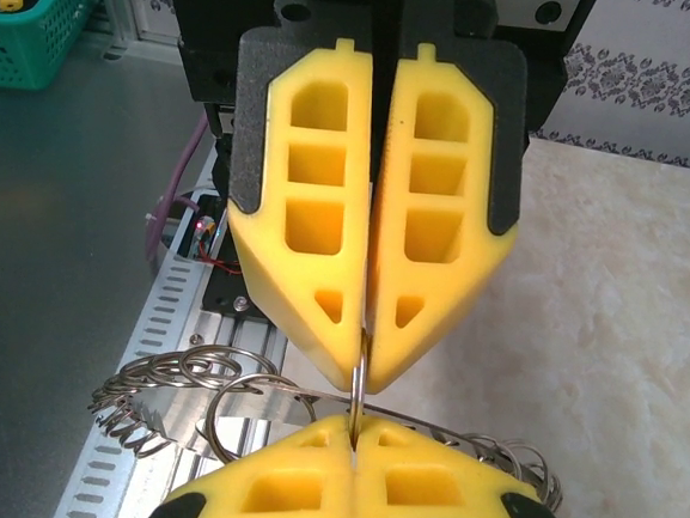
Straight-line distance, the surface at <264, 75> to the surface at <184, 105>: 54.0 centimetres.
The surface at <682, 85> sits 62.9 centimetres from the camera.
Looking through the camera, the surface at <184, 105> is about 57.6 centimetres away.
In terms of distance to the camera, between the surface at <264, 75> and the surface at <513, 416> the larger belongs to the surface at <513, 416>.
The direct distance between the surface at <682, 85> and the surface at <513, 416> works out to 53.9 centimetres.
The range from the camera to the surface at <614, 339> is 46.1 centimetres.
The z-distance from the camera to the surface at <553, 334> is 45.5 centimetres.
The distance of the surface at <553, 334> from the surface at <614, 339> is about 6.5 centimetres.
